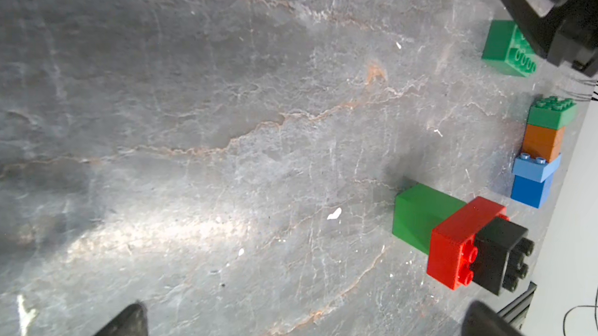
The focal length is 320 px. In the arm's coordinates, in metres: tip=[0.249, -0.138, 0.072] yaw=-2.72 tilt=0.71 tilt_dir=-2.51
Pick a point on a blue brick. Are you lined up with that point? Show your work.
Blue brick: at (529, 169)
Where the gripper would land if lowered vertically: (207, 217)
Error right in the picture ~ 0.384 m
Error up in the picture ~ -0.085 m (measured parallel to the ground, though from here the point appears above the landing spot)
Picture right, in the arm's axes = (cos(yaw), sin(yaw)) = (cos(-2.72), sin(-2.72)) = (-0.912, -0.409)
Picture up, in the arm's axes = (-sin(yaw), cos(yaw)) = (0.409, -0.912)
Move = error right * picture right + error up * picture up = 0.384 * (-0.912, -0.409) + (-0.085) * (0.409, -0.912) = (-0.385, -0.080) m
New position = tip + move = (0.249, -0.138) + (-0.385, -0.080) = (-0.136, -0.218) m
Distance to move = sqrt((-0.385)**2 + (-0.080)**2) = 0.393 m
Lined up (within 0.02 m)? 0.393 >= 0.02, so no
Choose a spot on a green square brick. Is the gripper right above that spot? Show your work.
Green square brick: at (552, 112)
Where the gripper would land if lowered vertically: (207, 217)
Error right in the picture ~ 0.401 m
Error up in the picture ~ -0.023 m (measured parallel to the ground, though from here the point appears above the landing spot)
Picture right, in the arm's axes = (cos(yaw), sin(yaw)) = (cos(-2.72), sin(-2.72)) = (-0.912, -0.409)
Picture up, in the arm's axes = (-sin(yaw), cos(yaw)) = (0.409, -0.912)
Move = error right * picture right + error up * picture up = 0.401 * (-0.912, -0.409) + (-0.023) * (0.409, -0.912) = (-0.375, -0.143) m
New position = tip + move = (0.249, -0.138) + (-0.375, -0.143) = (-0.126, -0.281) m
Distance to move = sqrt((-0.375)**2 + (-0.143)**2) = 0.401 m
Lined up (within 0.02 m)? 0.401 >= 0.02, so no
